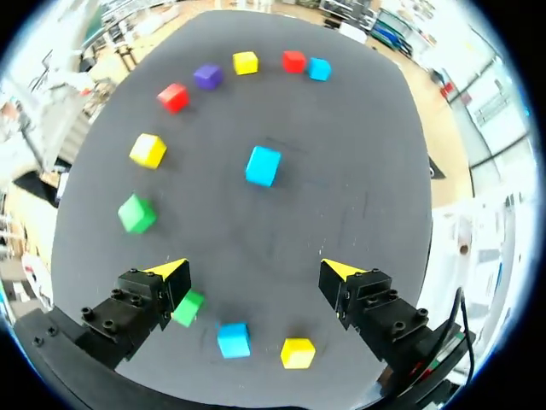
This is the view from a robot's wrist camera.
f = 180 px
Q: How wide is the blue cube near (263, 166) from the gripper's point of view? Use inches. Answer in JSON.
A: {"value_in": 1.2}
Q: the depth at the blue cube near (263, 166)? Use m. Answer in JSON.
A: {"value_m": 0.185}
